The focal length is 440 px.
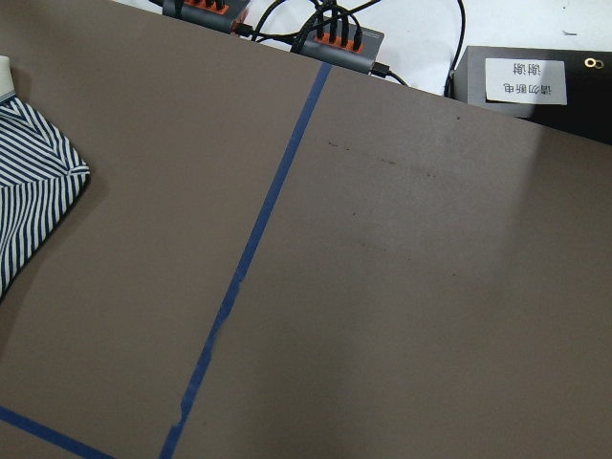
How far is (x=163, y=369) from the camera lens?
37.5 centimetres

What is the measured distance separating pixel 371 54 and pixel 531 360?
0.359 m

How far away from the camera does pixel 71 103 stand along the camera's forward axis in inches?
17.31

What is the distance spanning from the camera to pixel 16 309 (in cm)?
39.4

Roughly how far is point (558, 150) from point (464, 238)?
4.80 inches

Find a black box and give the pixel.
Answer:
(525,82)

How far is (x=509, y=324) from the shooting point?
37.0 cm

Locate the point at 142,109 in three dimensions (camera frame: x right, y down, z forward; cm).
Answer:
(-16.1, -11.6, 43.3)

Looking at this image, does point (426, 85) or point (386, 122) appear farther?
point (426, 85)

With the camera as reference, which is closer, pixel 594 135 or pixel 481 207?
pixel 481 207

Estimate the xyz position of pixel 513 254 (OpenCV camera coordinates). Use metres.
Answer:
(0.178, 0.023, 0.383)

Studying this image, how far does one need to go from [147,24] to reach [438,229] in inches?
14.03

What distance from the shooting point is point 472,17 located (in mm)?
544

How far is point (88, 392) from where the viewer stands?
37.4cm

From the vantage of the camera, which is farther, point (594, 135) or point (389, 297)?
point (594, 135)

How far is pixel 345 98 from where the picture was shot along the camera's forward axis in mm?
424

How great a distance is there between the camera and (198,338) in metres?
0.380

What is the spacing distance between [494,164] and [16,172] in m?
0.451
